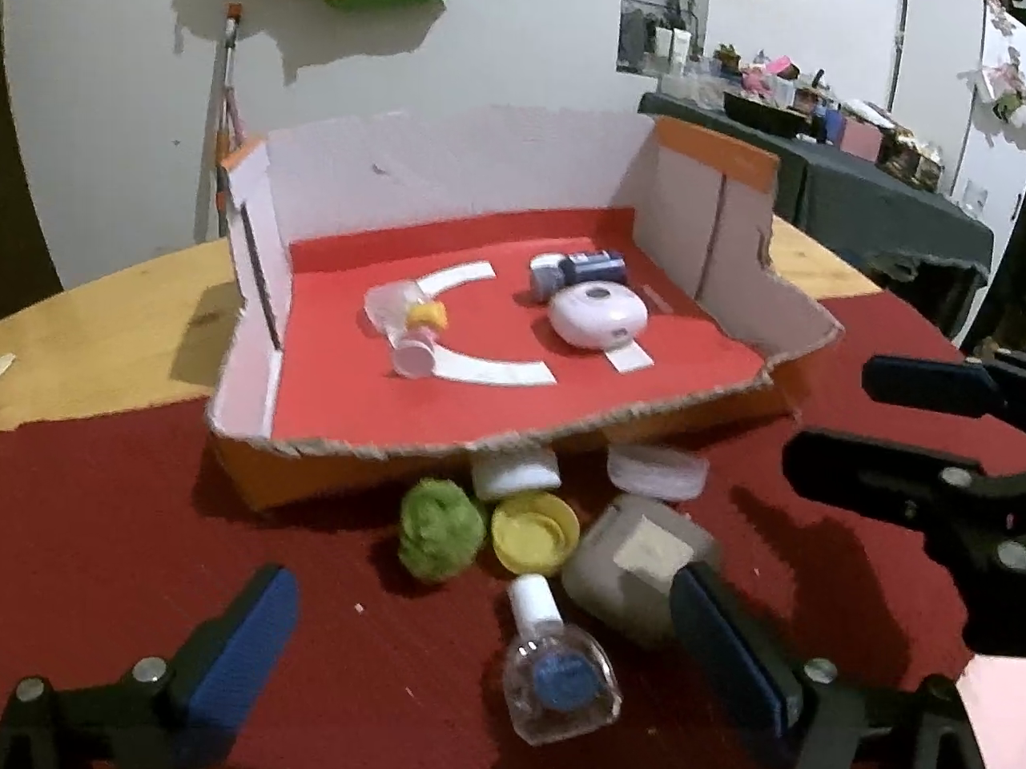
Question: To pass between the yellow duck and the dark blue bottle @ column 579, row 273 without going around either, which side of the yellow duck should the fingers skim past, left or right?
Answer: Right

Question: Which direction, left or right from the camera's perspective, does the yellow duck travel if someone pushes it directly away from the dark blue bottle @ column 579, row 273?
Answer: Left

